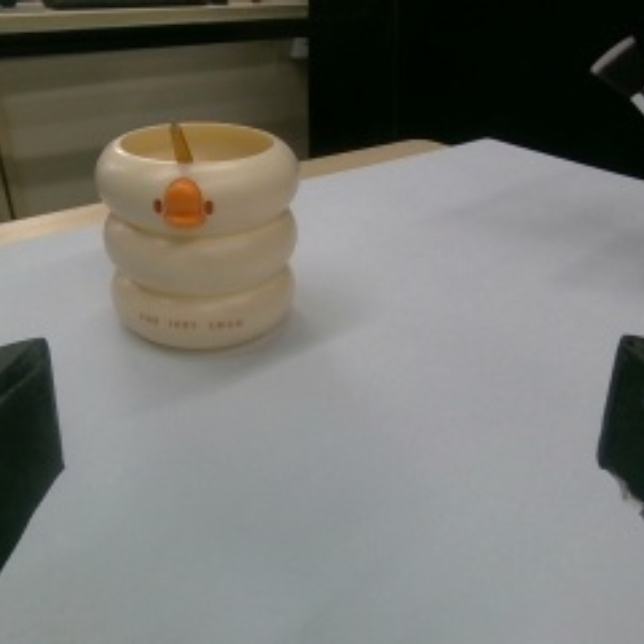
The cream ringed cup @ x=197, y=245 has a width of 9.6 cm.
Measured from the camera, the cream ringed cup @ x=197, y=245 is 27.2 cm away.
